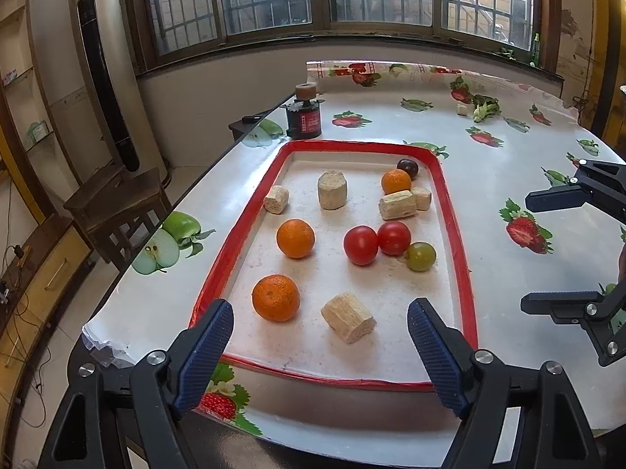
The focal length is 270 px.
How far apart are the red-rimmed tray near (x=302, y=348) and the green tomato near (x=419, y=253) in real space, point to point? Give it in inches. No need to be exact. Tell me briefly. Answer: About 5 in.
Does the red tomato near (x=361, y=239) fit in 1.6 in of space side to side? Write 1 for yes and 0 for no. Answer: 1
Can the hand, opened 2 in, get around the orange near (x=275, y=295)? Write 1 for yes and 0 for no. Answer: 1
